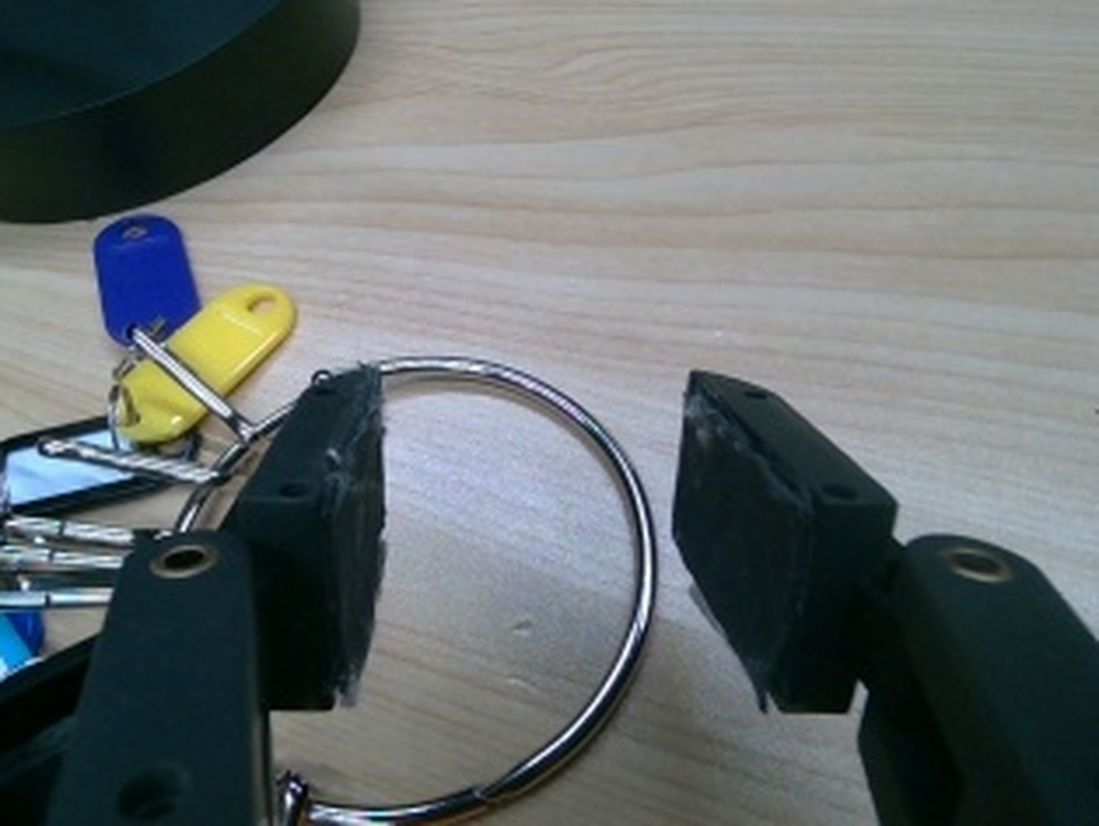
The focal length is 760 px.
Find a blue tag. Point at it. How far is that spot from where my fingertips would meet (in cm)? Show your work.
Where the fingertips would meet: at (530, 464), depth ≈ 11.2 cm
Blue tag: at (145, 278), depth ≈ 18.1 cm
Forward = object depth − fingertip depth = 18.1 − 11.2 = 6.9 cm
Right of the fingertips ≈ -8.7 cm
Down from the fingertips ≈ -3.9 cm
Distance = √(forward² + right² + down²) = √(6.9² + (-8.7)² + (-3.9)²) = 11.8 cm
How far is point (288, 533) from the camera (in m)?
0.073
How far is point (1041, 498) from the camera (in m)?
0.126
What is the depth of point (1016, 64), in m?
0.186
